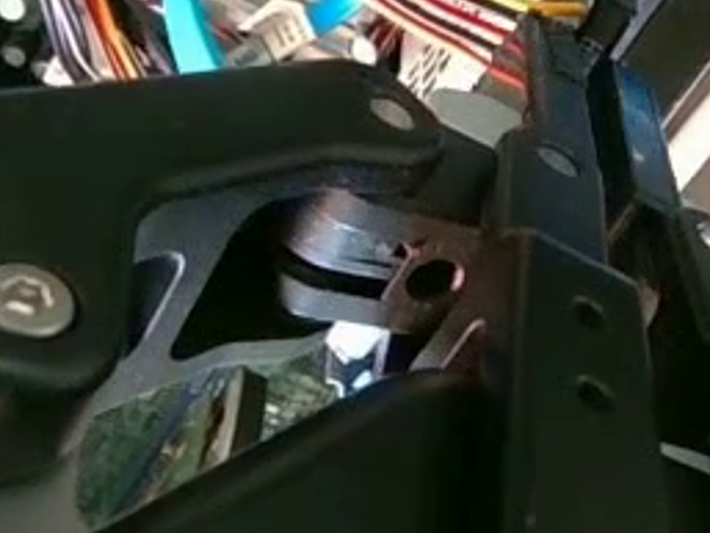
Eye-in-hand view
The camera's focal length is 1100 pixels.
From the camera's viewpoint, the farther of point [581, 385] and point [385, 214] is point [385, 214].
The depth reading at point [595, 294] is 94 millimetres.
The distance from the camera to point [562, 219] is 108 millimetres.
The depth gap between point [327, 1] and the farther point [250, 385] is 91 millimetres.
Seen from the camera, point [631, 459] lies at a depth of 78 millimetres.
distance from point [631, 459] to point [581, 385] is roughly 8 millimetres
